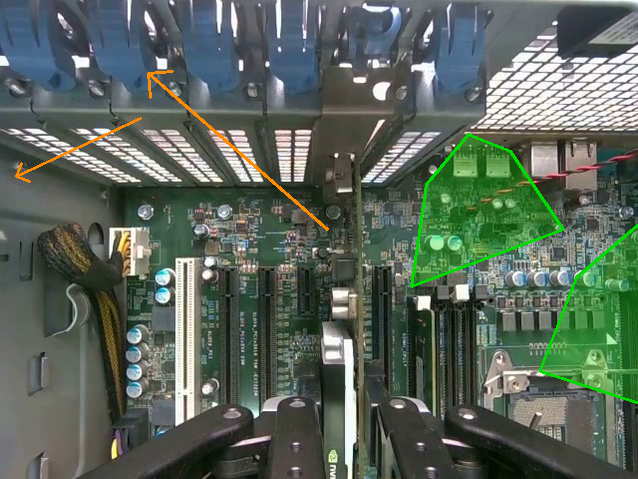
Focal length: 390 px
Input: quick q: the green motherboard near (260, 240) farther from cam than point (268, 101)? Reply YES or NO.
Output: YES
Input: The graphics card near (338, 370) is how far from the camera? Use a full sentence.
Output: The camera is separated from the graphics card near (338, 370) by 14.4 centimeters.
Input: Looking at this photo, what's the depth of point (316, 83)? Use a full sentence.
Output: Seen from the camera, point (316, 83) lies at a depth of 10.3 centimeters.
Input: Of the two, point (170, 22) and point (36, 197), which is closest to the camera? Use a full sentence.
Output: When point (170, 22) and point (36, 197) are compared by distance to the camera, the closer is point (170, 22).
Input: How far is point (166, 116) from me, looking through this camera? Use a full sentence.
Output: From where the picture was taken, point (166, 116) is about 10.7 centimeters away.
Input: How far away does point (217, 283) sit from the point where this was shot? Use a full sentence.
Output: The range from the camera to point (217, 283) is 20.8 centimeters.
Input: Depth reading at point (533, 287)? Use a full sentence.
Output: The depth at point (533, 287) is 22.1 centimeters.
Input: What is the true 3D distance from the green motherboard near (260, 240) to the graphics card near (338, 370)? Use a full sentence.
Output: The segment joining the green motherboard near (260, 240) and the graphics card near (338, 370) has a length of 9.2 centimeters.
